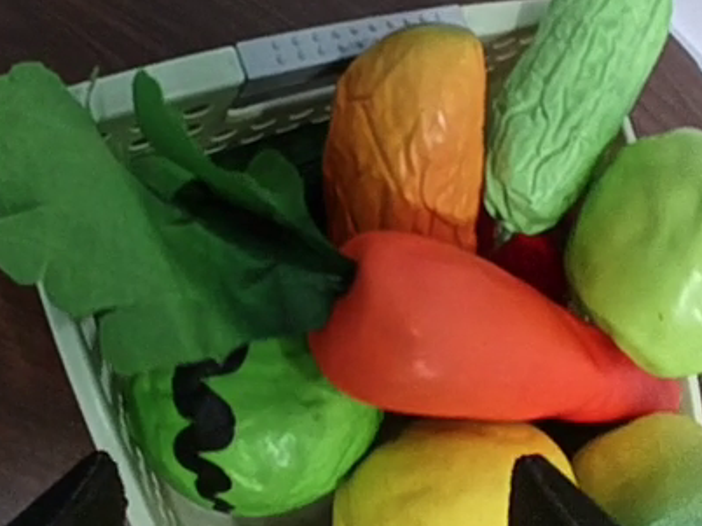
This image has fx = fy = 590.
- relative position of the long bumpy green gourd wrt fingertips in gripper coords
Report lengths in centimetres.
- Right 7.4 centimeters, up 4.2 centimeters, forward 9.7 centimeters
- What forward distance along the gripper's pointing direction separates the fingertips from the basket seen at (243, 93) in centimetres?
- 9.4 centimeters
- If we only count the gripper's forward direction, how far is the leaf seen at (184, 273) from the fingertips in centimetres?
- 2.3 centimeters
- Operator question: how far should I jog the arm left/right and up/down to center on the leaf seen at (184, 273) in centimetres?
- Left 2.4 centimeters, up 3.1 centimeters
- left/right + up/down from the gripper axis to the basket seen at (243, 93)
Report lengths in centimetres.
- Left 2.1 centimeters, up 4.3 centimeters
